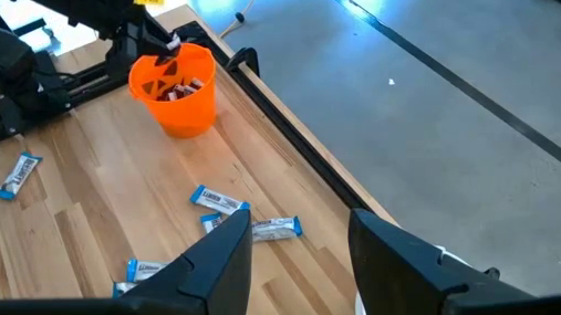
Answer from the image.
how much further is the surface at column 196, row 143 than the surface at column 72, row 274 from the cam Around 0.14 meters
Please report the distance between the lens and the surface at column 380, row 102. Around 1.88 meters
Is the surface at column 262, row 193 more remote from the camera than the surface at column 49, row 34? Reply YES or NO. NO
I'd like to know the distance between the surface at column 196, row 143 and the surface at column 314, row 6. Around 2.00 meters
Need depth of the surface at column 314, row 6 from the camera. Around 2.37 meters
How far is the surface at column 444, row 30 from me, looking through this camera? Around 2.19 meters
